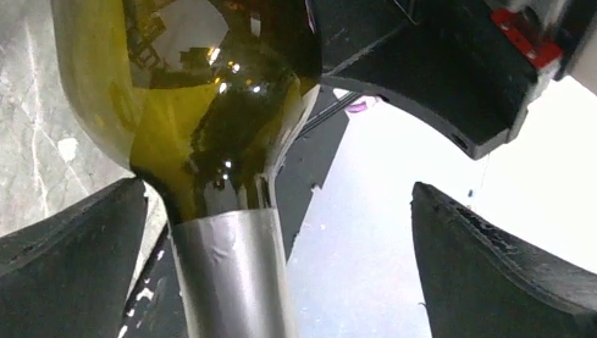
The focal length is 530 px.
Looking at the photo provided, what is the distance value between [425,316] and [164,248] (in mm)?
452

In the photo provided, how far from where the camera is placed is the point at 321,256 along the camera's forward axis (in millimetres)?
425

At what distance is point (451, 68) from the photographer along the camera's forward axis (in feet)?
0.570

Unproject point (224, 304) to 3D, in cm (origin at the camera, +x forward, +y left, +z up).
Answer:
(12.0, 1.7, -3.0)

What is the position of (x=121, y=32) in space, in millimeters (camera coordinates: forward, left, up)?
(122, 42, 32)

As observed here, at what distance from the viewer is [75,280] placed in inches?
4.10

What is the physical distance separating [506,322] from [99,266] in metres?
0.083

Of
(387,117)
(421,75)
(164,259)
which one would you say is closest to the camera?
(421,75)

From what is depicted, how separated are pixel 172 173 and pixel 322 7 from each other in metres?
0.095

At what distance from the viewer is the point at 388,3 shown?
0.184 m

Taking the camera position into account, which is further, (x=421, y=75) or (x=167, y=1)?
(x=421, y=75)

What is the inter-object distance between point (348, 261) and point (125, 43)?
370 millimetres

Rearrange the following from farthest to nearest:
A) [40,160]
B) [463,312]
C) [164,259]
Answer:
1. [164,259]
2. [40,160]
3. [463,312]

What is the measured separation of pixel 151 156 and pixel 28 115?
0.385 feet

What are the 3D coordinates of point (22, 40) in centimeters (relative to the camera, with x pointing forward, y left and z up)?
(20.7, 11.1, 5.2)

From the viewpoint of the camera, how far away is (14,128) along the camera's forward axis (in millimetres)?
210

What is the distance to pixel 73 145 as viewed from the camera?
0.234 m

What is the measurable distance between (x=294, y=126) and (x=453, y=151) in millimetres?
575

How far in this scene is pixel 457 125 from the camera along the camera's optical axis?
16.9cm

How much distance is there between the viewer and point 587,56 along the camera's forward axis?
120 millimetres

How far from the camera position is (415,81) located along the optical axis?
0.575ft

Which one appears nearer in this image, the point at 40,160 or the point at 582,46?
the point at 582,46

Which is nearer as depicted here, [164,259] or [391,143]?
[164,259]
